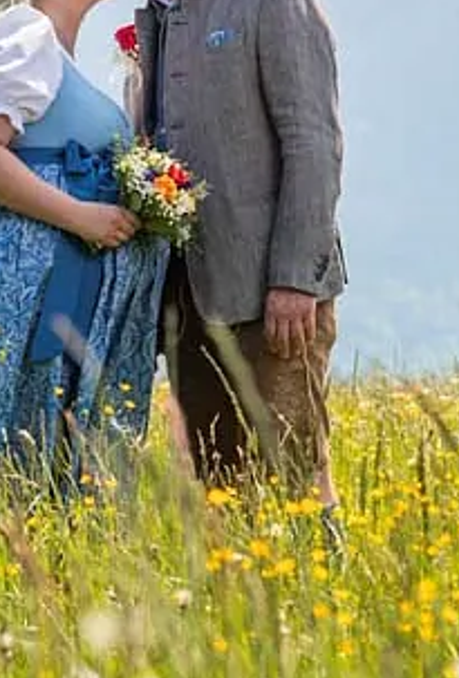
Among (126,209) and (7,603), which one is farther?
(126,209)

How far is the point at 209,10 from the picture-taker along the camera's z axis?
6.37m

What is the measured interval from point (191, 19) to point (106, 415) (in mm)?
1349

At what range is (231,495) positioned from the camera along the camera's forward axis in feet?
17.2

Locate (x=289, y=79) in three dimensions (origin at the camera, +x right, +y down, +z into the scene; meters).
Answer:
(0.20, -0.85, 6.30)

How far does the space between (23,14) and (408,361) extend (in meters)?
5.32

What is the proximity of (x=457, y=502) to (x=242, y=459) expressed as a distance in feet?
3.64

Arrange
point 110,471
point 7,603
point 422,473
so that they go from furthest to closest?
1. point 110,471
2. point 7,603
3. point 422,473

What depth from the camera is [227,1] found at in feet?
20.8

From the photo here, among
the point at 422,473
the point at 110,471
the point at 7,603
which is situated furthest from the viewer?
the point at 110,471

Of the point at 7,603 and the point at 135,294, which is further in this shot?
the point at 135,294

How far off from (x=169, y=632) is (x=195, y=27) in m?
3.98

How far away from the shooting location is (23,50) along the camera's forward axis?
615 cm

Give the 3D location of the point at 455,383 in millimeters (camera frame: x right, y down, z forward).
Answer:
(1140, 225, 9784)

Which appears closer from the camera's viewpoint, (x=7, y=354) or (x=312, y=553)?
(x=312, y=553)

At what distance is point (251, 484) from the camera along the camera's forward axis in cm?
548

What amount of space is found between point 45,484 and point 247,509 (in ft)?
2.03

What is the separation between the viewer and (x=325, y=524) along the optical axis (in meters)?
5.08

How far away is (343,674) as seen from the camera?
3010 mm

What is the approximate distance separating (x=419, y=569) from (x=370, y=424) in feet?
15.5

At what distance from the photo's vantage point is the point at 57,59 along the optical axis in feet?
20.4

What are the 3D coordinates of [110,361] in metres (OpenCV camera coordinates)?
(-0.40, 0.08, 6.46)

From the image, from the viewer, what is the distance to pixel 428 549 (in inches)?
168
